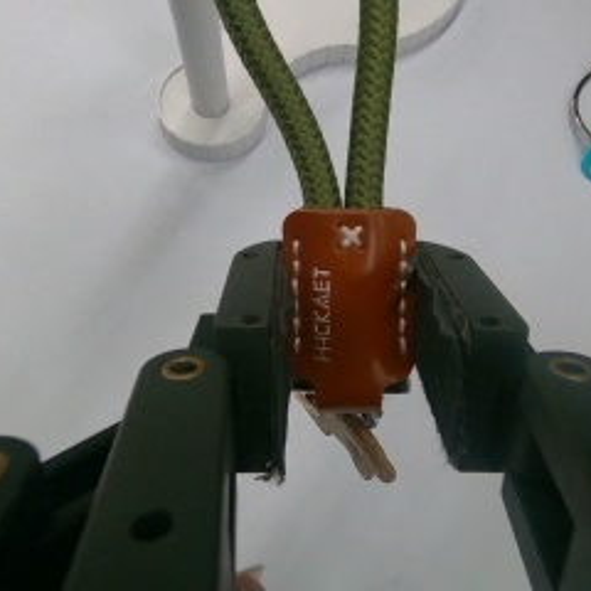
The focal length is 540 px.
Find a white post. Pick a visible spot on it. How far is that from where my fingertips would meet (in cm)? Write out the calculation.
Where the fingertips would meet: at (339, 272), depth ≈ 10.8 cm
White post: at (205, 72), depth ≈ 25.9 cm
Forward = object depth − fingertip depth = 25.9 − 10.8 = 15.1 cm
Right of the fingertips ≈ -5.8 cm
Down from the fingertips ≈ -10.4 cm
Straight-line distance = √(forward² + right² + down²) = √(15.1² + (-5.8)² + (-10.4)²) = 19.2 cm
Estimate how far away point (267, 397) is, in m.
0.080
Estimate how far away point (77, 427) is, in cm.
24.6
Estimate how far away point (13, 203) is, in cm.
27.4
